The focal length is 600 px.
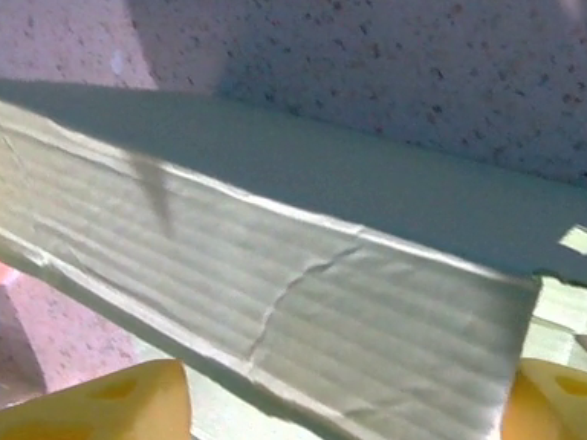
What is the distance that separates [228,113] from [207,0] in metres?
0.07

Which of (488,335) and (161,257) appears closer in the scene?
(488,335)

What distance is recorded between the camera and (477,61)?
16.8 centimetres

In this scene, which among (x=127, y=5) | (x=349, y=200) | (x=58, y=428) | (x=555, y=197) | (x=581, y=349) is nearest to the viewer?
(x=58, y=428)

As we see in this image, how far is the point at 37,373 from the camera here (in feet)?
1.07

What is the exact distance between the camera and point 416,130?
7.24 inches

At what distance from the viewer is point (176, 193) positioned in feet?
0.34

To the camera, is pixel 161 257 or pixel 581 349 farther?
pixel 581 349

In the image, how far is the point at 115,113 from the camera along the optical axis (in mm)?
139

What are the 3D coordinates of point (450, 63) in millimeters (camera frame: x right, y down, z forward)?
(47, -47, 173)

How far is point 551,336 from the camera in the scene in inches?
6.63

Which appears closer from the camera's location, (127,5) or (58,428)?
(58,428)

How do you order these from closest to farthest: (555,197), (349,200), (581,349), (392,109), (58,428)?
(58,428) → (349,200) → (555,197) → (581,349) → (392,109)

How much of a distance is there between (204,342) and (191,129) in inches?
2.27

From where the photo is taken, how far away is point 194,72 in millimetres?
231

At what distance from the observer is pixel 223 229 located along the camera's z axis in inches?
3.92

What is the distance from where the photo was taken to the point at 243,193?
0.10 m

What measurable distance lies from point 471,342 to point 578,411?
0.01 metres

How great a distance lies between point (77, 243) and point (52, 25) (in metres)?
0.19

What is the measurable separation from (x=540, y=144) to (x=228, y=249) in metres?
0.10

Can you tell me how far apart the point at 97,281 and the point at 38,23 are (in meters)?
0.21

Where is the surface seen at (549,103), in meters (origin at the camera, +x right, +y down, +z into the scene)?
(0.071, -0.032, 0.159)

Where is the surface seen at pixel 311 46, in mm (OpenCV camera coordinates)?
(6, -59, 199)
